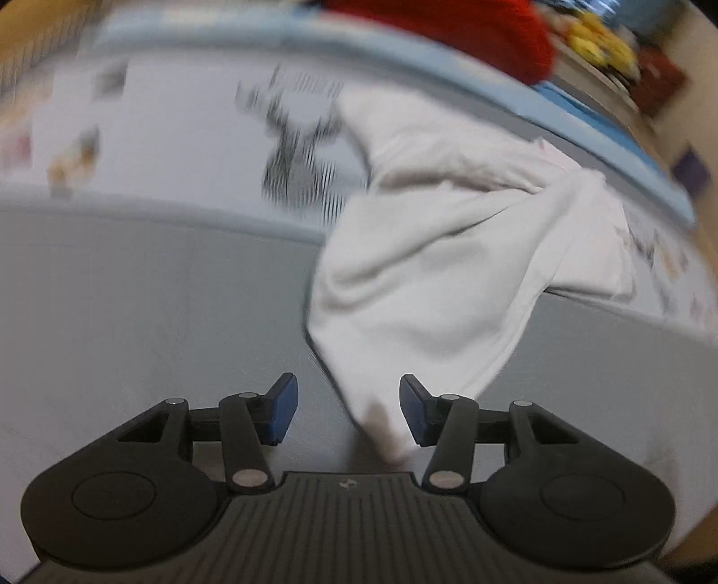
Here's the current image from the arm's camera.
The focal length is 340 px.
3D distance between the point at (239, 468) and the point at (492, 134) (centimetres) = 43.4
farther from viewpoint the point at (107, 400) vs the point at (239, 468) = point at (107, 400)
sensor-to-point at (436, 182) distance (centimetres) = 27.2
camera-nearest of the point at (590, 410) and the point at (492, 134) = point at (590, 410)
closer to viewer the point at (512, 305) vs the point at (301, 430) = point at (301, 430)
